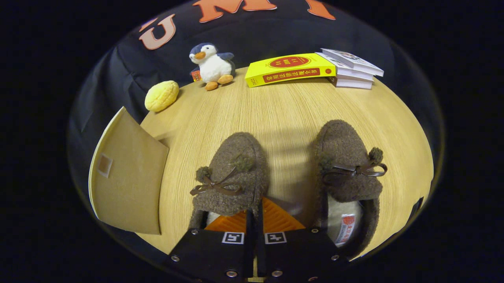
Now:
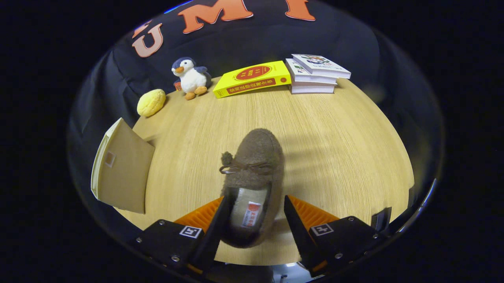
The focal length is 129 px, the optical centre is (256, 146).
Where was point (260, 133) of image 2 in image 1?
[343, 126]
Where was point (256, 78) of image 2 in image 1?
[297, 66]
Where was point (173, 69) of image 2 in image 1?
[192, 55]
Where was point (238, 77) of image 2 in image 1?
[272, 65]
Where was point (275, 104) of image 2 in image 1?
[325, 95]
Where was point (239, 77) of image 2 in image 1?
[274, 65]
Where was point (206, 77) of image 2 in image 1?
[231, 65]
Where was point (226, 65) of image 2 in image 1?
[250, 57]
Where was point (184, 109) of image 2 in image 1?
[205, 101]
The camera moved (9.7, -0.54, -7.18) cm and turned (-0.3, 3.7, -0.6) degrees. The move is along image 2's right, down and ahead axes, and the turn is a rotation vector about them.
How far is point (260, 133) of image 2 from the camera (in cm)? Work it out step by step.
In image 1: (343, 126)
Lens distortion: too large to triangulate
Estimated depth: about 21.4 cm
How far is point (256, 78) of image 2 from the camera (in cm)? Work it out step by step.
In image 1: (297, 66)
Lens distortion: too large to triangulate
Estimated depth: about 34.6 cm
